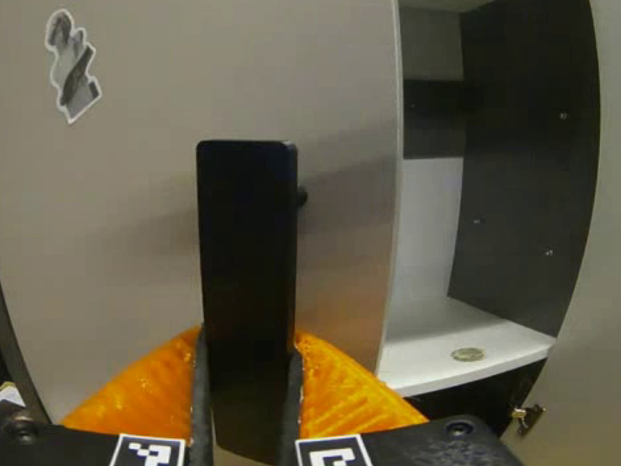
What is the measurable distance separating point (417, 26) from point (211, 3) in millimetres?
421

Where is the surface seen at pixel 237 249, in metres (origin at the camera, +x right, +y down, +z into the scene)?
(-0.022, 0.006, 0.126)

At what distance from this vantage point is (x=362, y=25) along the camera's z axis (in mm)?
144

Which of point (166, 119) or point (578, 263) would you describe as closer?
point (166, 119)

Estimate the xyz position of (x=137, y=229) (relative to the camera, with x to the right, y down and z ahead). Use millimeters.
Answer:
(-67, 0, 155)

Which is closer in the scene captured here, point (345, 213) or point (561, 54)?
point (345, 213)

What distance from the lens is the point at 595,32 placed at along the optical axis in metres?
0.264

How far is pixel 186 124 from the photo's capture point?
0.146 m

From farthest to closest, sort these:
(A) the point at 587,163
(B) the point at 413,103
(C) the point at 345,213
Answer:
(B) the point at 413,103 > (A) the point at 587,163 > (C) the point at 345,213

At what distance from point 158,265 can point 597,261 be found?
339 mm

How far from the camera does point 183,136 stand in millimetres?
147

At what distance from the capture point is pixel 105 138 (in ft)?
0.462

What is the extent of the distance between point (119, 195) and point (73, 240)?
0.100 feet

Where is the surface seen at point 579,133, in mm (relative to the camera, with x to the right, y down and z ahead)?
(251, -85, 322)

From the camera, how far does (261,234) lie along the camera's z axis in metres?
0.126

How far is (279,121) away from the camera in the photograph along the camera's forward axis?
0.494 feet

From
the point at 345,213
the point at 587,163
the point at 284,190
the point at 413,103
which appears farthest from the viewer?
the point at 413,103

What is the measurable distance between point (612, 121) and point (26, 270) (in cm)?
39.4

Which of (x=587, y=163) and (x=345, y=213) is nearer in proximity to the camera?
(x=345, y=213)

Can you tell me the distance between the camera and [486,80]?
1.491ft

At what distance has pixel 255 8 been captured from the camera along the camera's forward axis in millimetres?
135

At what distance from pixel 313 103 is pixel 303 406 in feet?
0.385

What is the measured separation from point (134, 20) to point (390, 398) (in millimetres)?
164
